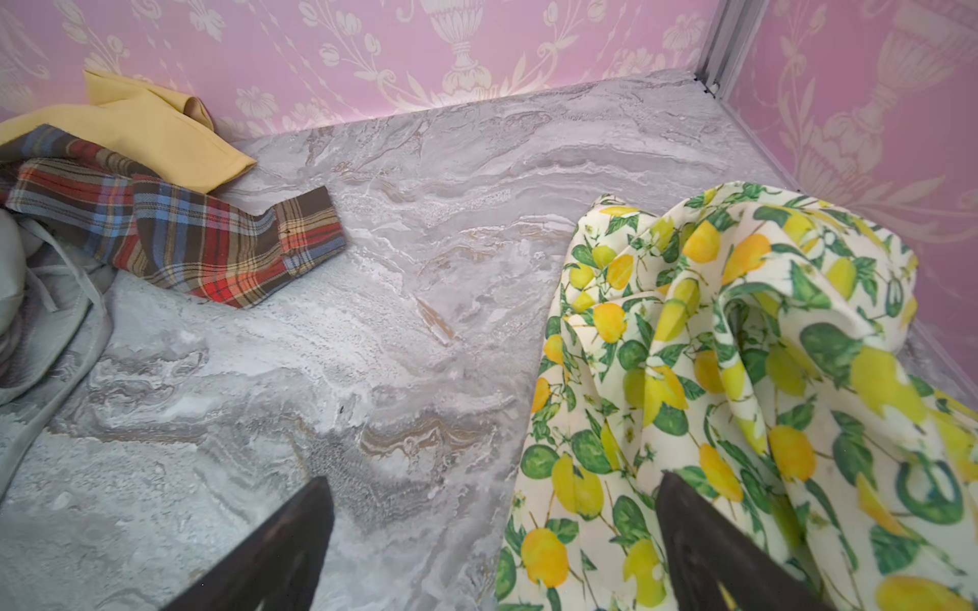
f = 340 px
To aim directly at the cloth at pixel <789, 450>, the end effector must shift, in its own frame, down.
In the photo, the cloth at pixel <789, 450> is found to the right of the gripper.
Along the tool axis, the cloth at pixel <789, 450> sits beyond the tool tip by 0.05 meters.
